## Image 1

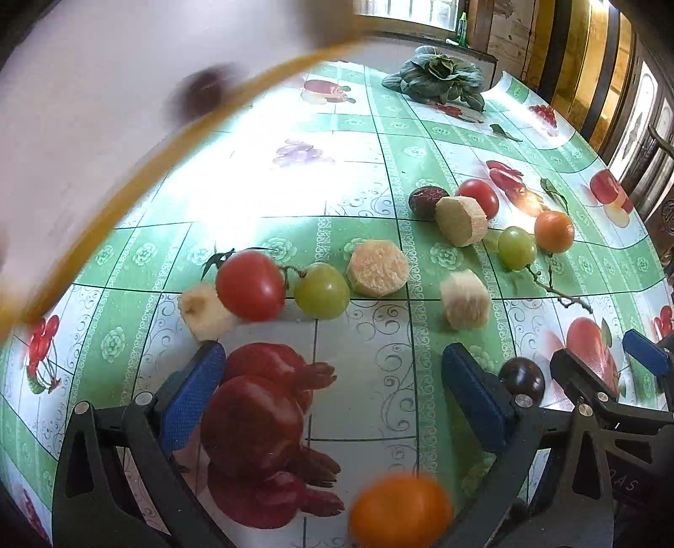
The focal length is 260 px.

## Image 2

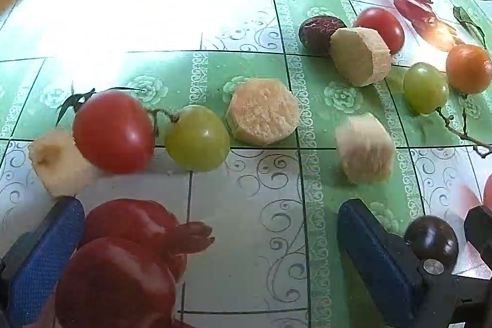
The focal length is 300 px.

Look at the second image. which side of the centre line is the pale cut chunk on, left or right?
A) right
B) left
B
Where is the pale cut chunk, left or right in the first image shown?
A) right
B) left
B
